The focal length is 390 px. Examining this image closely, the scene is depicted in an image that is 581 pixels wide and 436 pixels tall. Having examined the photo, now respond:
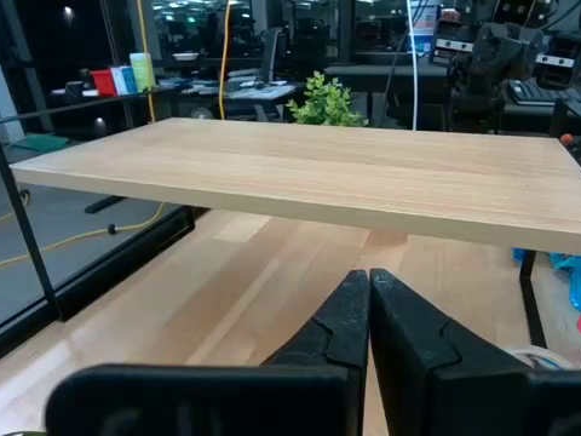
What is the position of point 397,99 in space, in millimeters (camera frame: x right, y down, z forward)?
(297, -326, 1064)

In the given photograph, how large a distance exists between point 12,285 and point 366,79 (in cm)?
203.1

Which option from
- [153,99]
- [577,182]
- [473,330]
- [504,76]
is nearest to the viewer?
[577,182]

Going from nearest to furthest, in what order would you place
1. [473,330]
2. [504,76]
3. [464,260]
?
[473,330]
[464,260]
[504,76]

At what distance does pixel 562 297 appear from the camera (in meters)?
0.36

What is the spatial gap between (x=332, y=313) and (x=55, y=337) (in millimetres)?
364

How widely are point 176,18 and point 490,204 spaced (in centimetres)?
390.6

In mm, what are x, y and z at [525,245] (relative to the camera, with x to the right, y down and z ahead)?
(114, 13, 181)

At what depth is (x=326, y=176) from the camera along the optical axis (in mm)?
261

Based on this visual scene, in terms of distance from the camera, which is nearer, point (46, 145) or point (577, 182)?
point (577, 182)

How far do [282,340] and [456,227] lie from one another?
199 millimetres

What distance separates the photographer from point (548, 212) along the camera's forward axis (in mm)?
192

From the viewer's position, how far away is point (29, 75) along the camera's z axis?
13.513 ft

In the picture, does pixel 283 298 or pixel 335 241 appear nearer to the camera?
pixel 283 298

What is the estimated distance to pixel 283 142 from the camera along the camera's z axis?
0.35m

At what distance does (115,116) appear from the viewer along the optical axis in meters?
2.98

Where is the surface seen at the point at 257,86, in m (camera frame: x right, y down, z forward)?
(-0.197, -0.796, 2.402)

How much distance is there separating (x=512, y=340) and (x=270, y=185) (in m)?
0.24

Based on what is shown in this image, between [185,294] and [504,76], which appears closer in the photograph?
[185,294]

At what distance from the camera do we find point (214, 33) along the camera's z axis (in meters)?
3.47

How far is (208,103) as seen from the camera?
2.17 metres

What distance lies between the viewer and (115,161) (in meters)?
0.31

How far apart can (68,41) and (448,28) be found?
4.26m
